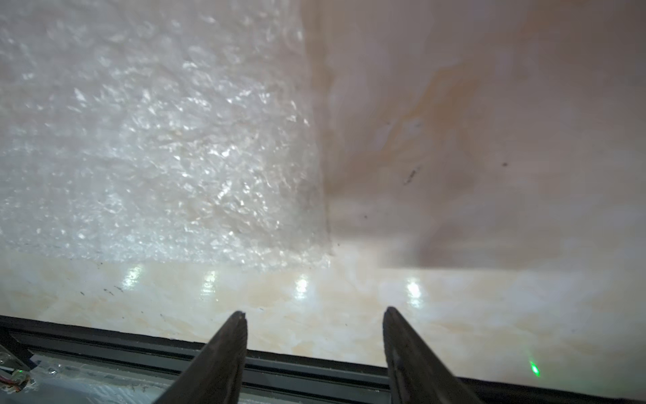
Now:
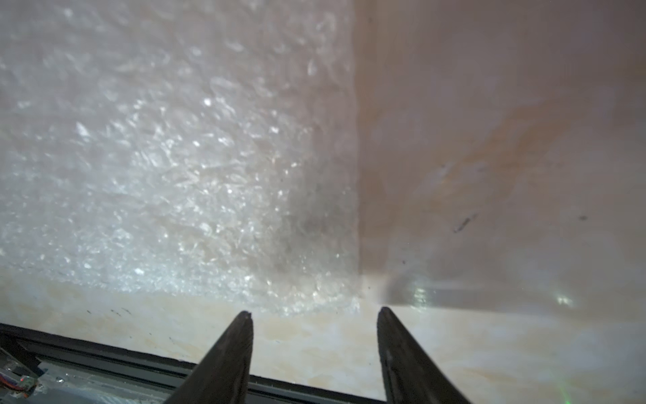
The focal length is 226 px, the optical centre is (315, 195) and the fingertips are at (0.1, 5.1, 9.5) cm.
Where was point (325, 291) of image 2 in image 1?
[299, 248]
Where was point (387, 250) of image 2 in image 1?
[349, 205]
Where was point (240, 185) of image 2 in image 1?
[218, 145]
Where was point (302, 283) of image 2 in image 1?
[278, 240]
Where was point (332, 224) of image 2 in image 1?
[300, 180]
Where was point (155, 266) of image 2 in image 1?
[145, 232]
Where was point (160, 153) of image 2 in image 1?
[147, 116]
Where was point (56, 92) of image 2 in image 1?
[57, 61]
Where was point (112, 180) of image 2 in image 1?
[105, 144]
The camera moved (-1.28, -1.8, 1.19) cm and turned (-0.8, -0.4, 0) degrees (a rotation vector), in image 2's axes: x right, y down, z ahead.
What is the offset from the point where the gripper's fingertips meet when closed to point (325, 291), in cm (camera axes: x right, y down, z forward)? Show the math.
Same point in image 1: (299, 248)
Lens distortion: small
Without the rotation = (299, 248) rotated by (0.8, 0.4, 0) degrees = (301, 245)
Disparity in y = 245 - 291 = -46 px
Pixels from centre = 245 - 195 = 50 px
Depth = (focal length × move down - pixels from centre × move ahead) / disparity = (226 × (-1.8) - 50 × 1.19) / (-46) = (-406.8 - 59.5) / (-46) = -466.3 / (-46) = 10.1 cm
Right of the camera ≈ 0.4 cm
Down from the camera ≈ 4.0 cm
Offset = (right, down, depth) - fingertips = (0.4, 4.0, 10.1) - (0.1, 5.1, 9.5) = (0.3, -1.1, 0.6) cm
Between the fingers? maybe
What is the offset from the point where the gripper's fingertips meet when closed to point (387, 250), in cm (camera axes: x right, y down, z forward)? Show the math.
Same point in image 1: (349, 205)
Lens distortion: small
Without the rotation = (349, 205) rotated by (0.8, 0.4, 0) degrees = (351, 202)
Disparity in y = 202 - 250 = -48 px
Pixels from centre = 202 - 195 = 7 px
Depth = (focal length × move down - pixels from centre × move ahead) / disparity = (226 × (-1.8) - 7 × 1.19) / (-48) = (-406.8 - 8.33) / (-48) = -415.13 / (-48) = 8.6 cm
Right of the camera = (x - centre x) × depth / focal length = (387 - 315) × 8.6 / 226 = 2.7 cm
Down from the camera = (y - centre y) × depth / focal length = (250 - 195) × 8.6 / 226 = 2.1 cm
Offset = (right, down, depth) - fingertips = (2.7, 2.1, 8.6) - (0.1, 5.1, 9.5) = (2.6, -3.0, -0.9) cm
Between the fingers? no
